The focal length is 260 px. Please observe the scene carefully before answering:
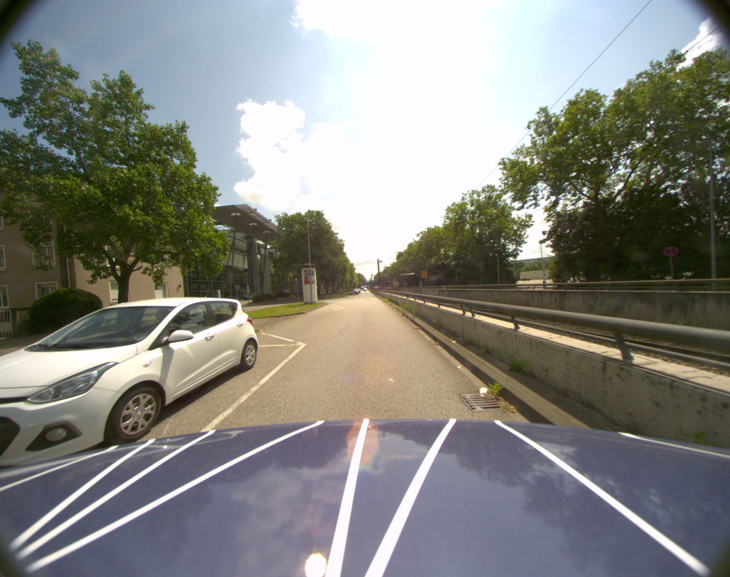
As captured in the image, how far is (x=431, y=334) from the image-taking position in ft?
25.9

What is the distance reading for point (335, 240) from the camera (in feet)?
169

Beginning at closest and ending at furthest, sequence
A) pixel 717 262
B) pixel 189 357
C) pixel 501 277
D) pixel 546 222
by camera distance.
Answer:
pixel 189 357, pixel 717 262, pixel 546 222, pixel 501 277

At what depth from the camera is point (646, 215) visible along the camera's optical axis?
61.3 ft

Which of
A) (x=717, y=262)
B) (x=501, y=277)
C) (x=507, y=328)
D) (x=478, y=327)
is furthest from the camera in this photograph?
(x=501, y=277)

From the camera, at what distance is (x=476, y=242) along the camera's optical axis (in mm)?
42805

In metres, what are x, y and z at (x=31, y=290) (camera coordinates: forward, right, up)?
(19.19, -25.04, 0.05)

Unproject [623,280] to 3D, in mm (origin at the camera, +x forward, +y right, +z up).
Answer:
(20769, 20852, 883)

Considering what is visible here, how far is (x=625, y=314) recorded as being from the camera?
10.3m

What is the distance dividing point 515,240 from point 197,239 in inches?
1735

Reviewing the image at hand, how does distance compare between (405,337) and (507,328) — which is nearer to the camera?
(507,328)

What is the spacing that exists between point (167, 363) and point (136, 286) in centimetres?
2832

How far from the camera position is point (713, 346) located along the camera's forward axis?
6.53m

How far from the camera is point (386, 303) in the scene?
24868 millimetres

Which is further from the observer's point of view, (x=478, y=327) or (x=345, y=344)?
(x=345, y=344)

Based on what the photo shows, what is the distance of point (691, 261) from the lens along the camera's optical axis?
16.4m

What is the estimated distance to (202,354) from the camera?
3.83 m

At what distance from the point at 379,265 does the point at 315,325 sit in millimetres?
37547

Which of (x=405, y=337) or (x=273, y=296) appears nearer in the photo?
(x=405, y=337)

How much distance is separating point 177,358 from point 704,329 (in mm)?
13755

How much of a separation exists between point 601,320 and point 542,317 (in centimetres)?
306

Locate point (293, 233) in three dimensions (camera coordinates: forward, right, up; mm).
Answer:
(49446, -14088, 11149)

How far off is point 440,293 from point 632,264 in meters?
18.9
